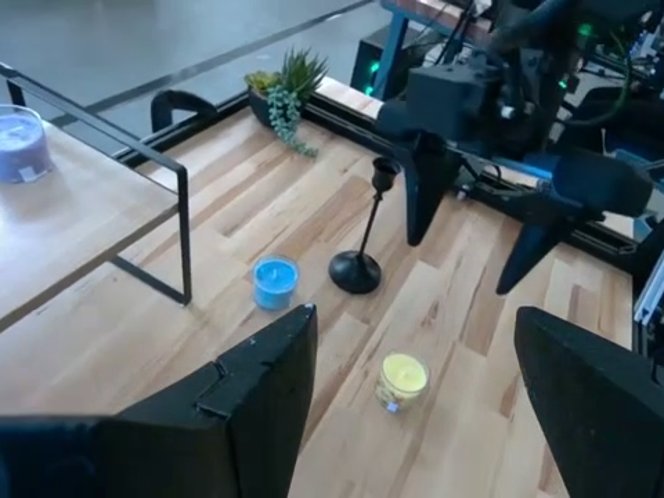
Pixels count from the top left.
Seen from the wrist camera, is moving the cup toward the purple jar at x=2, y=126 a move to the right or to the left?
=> Left.
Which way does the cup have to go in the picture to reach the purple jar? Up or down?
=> Up.
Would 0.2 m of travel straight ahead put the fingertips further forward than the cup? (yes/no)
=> No.
